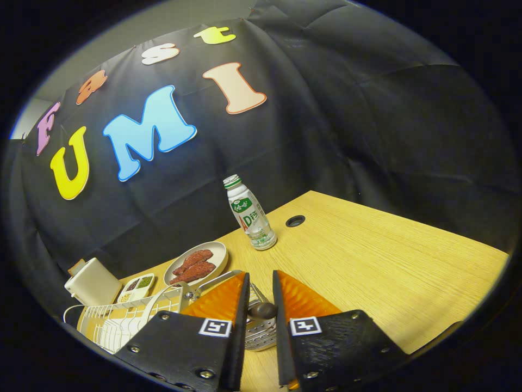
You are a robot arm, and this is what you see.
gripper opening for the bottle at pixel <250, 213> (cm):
5.7
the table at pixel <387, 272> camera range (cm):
17.8
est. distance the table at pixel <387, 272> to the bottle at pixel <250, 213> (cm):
26.9
